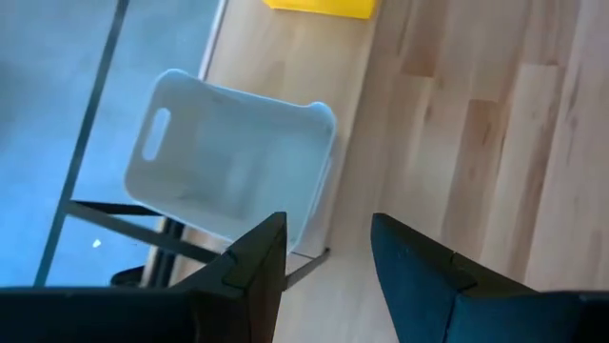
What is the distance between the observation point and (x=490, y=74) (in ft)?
1.15

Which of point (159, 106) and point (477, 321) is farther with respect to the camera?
point (159, 106)

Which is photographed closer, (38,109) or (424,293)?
(424,293)

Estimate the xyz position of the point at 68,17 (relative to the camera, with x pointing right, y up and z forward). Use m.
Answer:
(-1.345, 0.884, 1.723)

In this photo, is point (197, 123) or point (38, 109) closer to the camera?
point (197, 123)

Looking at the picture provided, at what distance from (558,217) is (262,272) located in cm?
36.7

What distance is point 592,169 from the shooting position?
313mm

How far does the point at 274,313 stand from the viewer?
84 millimetres

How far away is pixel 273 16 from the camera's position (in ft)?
1.28

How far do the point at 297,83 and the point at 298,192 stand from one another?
131mm

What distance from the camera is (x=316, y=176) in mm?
350

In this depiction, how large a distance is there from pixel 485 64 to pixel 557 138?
0.364 ft

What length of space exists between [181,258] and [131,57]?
5.011 feet

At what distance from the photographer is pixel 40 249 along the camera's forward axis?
1.59 meters

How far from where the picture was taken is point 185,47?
1476mm

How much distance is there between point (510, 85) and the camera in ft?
1.13

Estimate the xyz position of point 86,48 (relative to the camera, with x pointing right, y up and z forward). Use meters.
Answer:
(-1.204, 0.687, 1.662)

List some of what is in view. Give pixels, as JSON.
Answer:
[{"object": "clear-grey basket", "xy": [228, 156]}]
